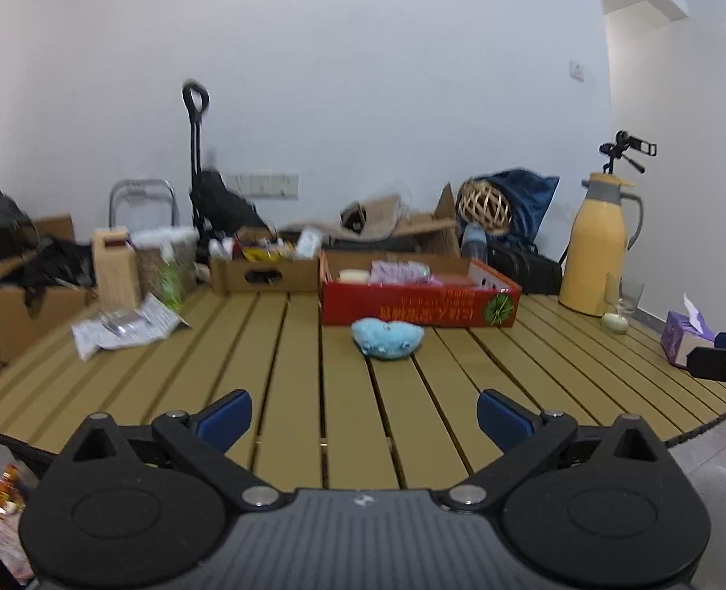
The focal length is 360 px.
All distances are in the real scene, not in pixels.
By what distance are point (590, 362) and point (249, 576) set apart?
55.4cm

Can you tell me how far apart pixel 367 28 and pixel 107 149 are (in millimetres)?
1091

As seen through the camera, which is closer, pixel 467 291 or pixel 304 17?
pixel 467 291

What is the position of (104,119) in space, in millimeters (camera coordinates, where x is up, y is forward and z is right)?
(702, 987, -1020)

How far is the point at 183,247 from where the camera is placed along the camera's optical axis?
59.5 cm

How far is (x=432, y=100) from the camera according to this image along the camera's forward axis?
3.789 ft

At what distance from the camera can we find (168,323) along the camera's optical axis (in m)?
0.492

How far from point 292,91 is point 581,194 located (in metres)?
1.276

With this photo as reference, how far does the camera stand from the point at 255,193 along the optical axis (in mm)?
1191

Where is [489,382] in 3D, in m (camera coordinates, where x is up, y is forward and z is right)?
(-0.106, 0.403, 0.155)

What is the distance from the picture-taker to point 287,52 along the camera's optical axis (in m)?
1.039

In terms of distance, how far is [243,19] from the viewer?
966 mm

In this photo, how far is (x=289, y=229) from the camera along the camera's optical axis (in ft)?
2.967

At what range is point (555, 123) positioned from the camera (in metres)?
1.219

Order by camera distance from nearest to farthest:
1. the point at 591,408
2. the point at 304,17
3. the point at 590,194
the point at 591,408
the point at 590,194
the point at 304,17

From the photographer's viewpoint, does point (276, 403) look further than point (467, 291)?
No

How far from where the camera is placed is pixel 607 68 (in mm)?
1150

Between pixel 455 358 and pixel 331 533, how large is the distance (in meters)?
0.440

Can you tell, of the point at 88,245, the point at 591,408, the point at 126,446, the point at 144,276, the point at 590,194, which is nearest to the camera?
the point at 126,446

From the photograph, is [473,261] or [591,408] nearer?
[591,408]

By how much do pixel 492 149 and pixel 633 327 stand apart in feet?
2.959

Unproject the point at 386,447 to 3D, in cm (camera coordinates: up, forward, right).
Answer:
(-13.3, 28.9, 2.0)

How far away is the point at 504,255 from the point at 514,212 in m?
0.374
